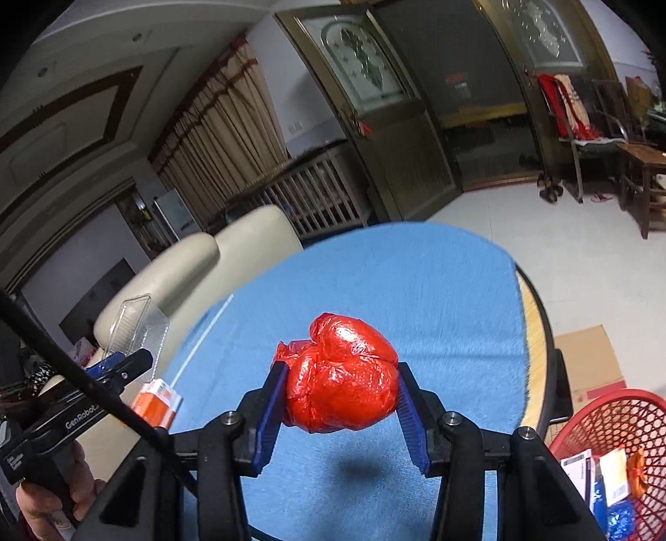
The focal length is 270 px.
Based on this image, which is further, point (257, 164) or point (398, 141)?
point (257, 164)

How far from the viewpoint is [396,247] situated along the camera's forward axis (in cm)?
57.9

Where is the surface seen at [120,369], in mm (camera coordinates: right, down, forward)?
(-169, 72, 148)

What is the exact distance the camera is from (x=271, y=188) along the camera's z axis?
2.40 meters

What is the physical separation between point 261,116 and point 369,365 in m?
3.23

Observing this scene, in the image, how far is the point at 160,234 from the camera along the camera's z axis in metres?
4.03

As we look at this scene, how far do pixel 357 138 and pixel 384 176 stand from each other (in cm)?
35.9

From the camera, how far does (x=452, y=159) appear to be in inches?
85.04

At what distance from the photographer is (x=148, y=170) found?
3835 mm

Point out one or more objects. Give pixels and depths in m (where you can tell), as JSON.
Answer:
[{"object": "crumpled red plastic bag", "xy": [342, 376], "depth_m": 0.103}, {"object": "red mesh basket", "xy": [612, 458]}, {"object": "blue cloth", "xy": [419, 277], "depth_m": 0.445}]

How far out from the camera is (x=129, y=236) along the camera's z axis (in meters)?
3.62

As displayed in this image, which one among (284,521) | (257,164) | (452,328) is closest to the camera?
(284,521)

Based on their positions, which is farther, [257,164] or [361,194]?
[257,164]

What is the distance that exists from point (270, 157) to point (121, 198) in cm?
305.8

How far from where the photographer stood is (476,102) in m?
1.79

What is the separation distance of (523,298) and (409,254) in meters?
0.27

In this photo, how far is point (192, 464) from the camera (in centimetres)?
5.7

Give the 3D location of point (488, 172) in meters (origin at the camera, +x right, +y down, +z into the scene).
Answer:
(1.555, -1.029, 2.220)
